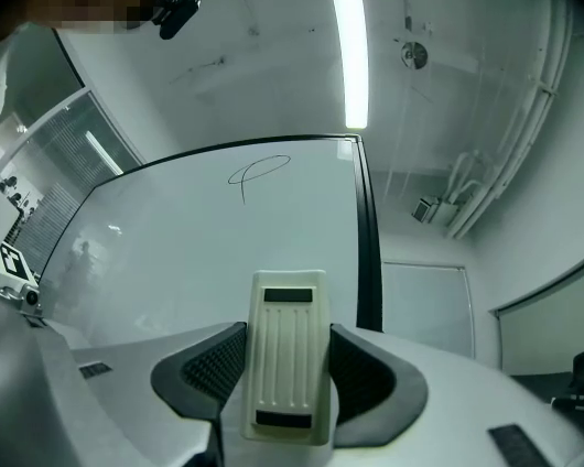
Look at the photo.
<question>Depth check: is the point at <196, 318> in front of the point at <413, 286> from the camera's point of view?
1. Yes
2. No</question>
<answer>1.</answer>
<question>Depth check: is the point at <270, 123> in front of the eraser @ <290, 353> from the camera's point of view?
1. Yes
2. No</question>
<answer>2.</answer>
<question>Depth check: is the point at <285, 154> in front of the point at <336, 259> from the camera's point of view?
1. Yes
2. No</question>
<answer>2.</answer>
<question>Looking at this photo, what's the depth of the point at <393, 237>?
1. 97.4 centimeters
2. 47.6 centimeters
3. 199.5 centimeters
4. 23.2 centimeters</question>
<answer>3.</answer>
